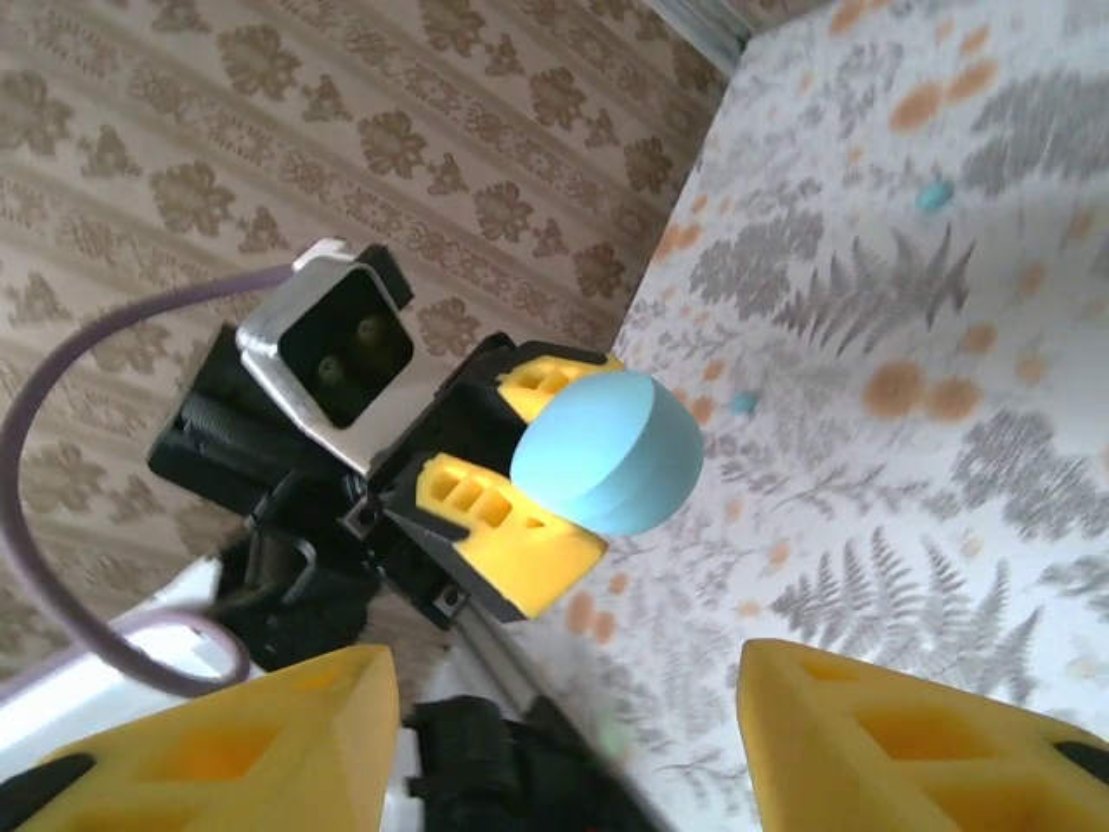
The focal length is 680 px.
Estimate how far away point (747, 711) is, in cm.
9.0
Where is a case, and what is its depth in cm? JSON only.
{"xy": [607, 455], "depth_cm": 15.8}
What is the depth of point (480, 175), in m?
0.73
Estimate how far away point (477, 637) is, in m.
0.75
